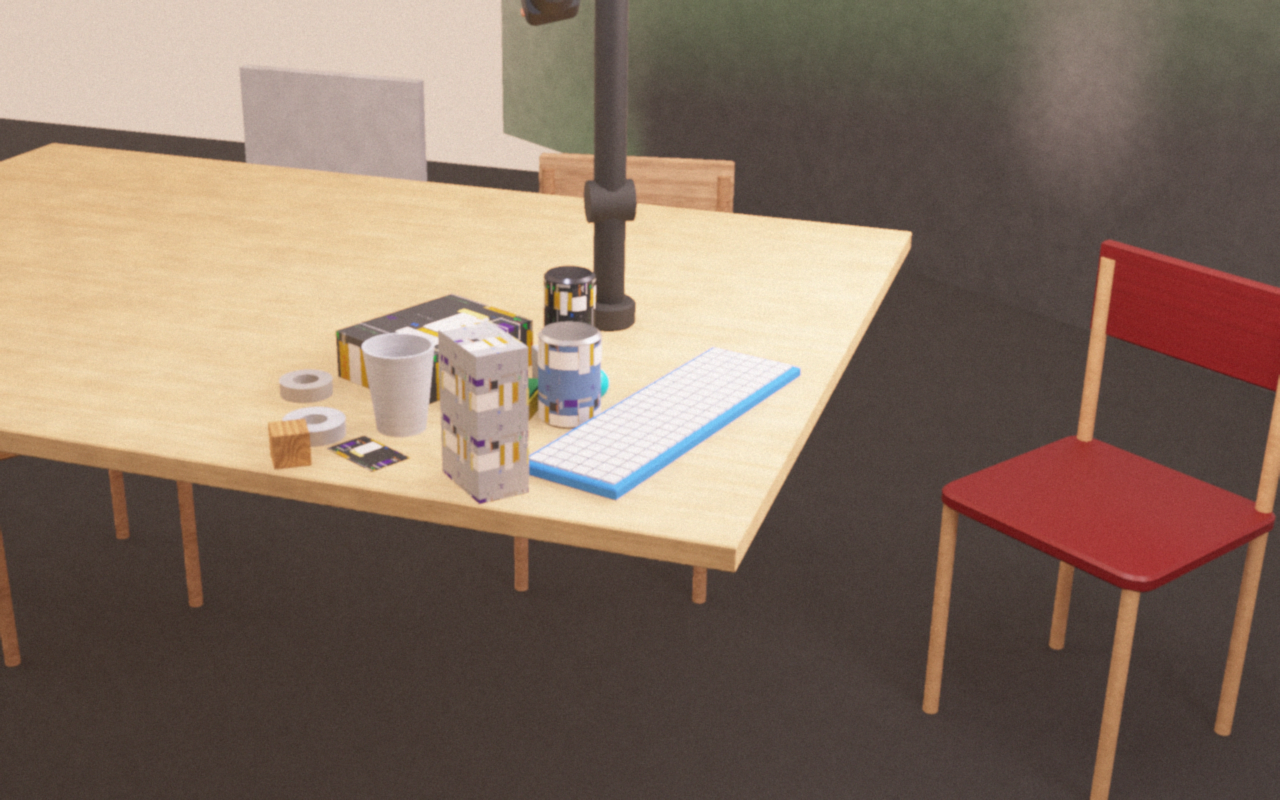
Input: Please verify whether the lens is less than 6 m from point (1111, 493). Return a boolean.
Output: True
Input: Please verify whether the lens is less than 1 m from the cup at (399, 381). Return a boolean.
Output: False
Input: Please verify whether the lens is less than 3.2 m from the keyboard at (659, 423). Return a boolean.
Output: True
